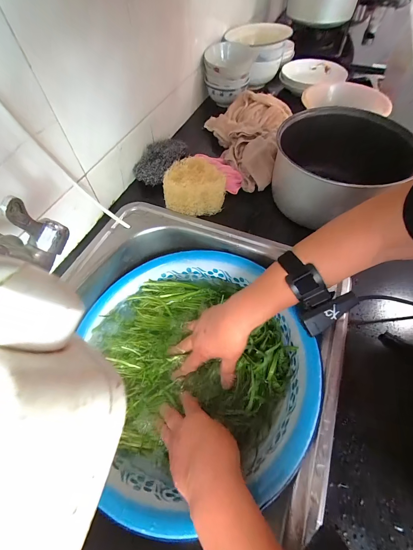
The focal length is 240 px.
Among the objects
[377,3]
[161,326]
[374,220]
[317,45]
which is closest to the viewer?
[374,220]

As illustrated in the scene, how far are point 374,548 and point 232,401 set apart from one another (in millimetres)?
187

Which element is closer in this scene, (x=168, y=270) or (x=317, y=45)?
(x=168, y=270)

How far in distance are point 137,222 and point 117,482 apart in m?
0.372

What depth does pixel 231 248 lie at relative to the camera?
41.3cm

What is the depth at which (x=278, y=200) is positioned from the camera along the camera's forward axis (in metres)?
0.417

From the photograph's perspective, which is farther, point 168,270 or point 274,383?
point 168,270

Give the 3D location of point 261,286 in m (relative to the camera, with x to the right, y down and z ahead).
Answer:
(0.069, 0.014, 0.303)

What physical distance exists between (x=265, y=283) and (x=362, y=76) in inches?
30.41

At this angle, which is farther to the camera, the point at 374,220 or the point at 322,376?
the point at 322,376

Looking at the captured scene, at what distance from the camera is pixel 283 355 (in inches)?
13.93

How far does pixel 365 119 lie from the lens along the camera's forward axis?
16.56 inches

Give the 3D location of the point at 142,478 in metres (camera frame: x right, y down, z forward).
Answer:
(-0.081, 0.256, 0.301)

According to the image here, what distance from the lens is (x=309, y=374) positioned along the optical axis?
0.968ft

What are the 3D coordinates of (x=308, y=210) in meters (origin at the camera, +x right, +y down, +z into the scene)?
(0.166, -0.105, 0.388)

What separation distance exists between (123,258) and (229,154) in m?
0.284

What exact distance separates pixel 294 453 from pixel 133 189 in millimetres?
492

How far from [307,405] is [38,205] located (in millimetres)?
429

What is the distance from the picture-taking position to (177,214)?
0.428 m

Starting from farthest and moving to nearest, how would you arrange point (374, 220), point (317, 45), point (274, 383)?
1. point (317, 45)
2. point (274, 383)
3. point (374, 220)

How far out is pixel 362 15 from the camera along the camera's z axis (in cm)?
113.4

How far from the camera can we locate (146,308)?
431mm

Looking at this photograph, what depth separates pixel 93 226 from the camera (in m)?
0.426
